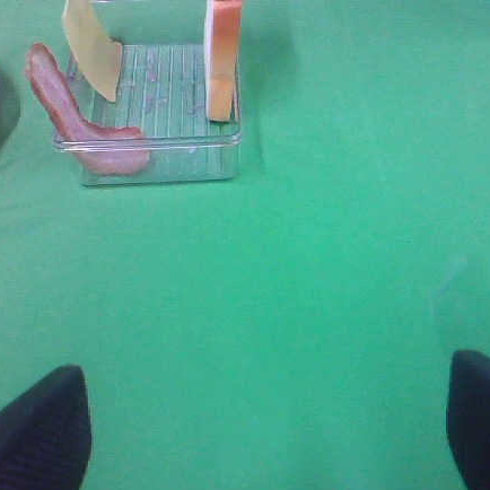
Does the bacon strip come after or before the image centre in a left-to-right scan?

before

If x runs from the photo's left edge rightward, is the bacon strip's x minus the bread slice at (222, 19)'s x positive?

no

If the bread slice at (222, 19) is towed to the left on screen, is it being pulled toward the cheese slice at (97, 55)?

yes

